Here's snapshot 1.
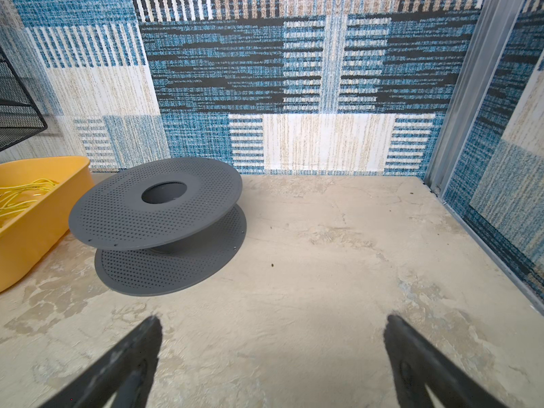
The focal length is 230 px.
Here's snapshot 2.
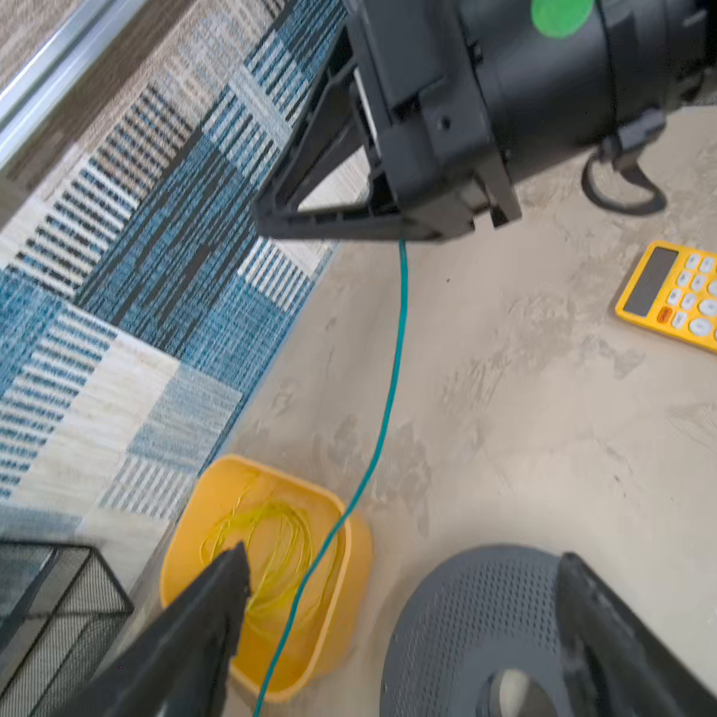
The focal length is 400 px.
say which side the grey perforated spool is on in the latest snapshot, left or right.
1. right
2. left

1

